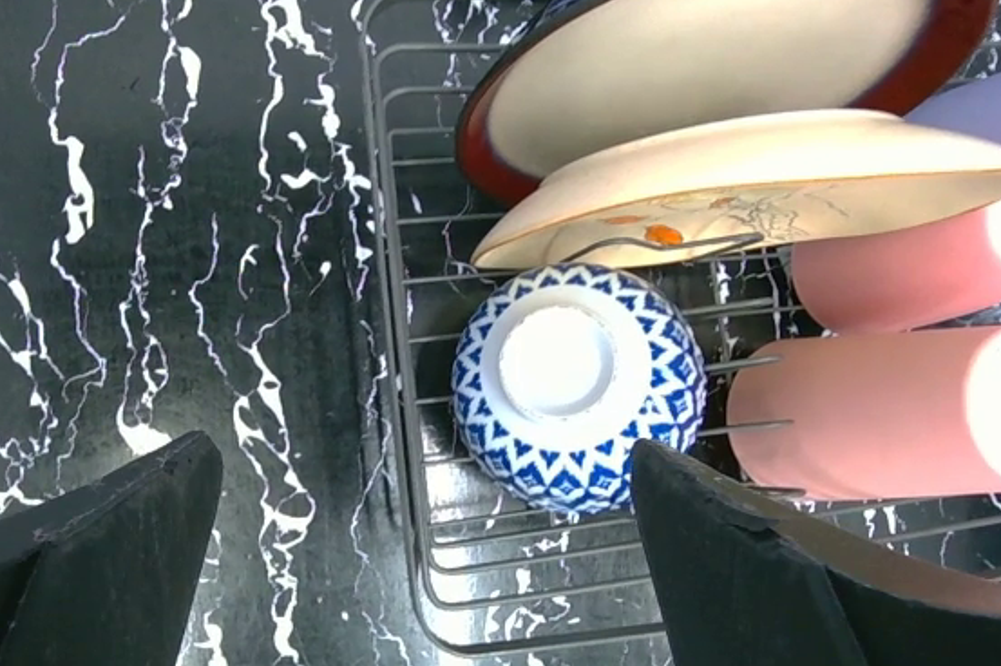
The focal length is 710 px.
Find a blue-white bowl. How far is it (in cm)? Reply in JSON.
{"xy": [576, 362], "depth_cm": 27.7}
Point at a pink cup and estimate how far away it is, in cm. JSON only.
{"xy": [898, 415], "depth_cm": 27.3}
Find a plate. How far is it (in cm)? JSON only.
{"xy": [734, 17], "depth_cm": 23.9}
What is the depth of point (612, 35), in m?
0.242
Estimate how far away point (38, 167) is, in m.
0.341
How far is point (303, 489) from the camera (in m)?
0.352
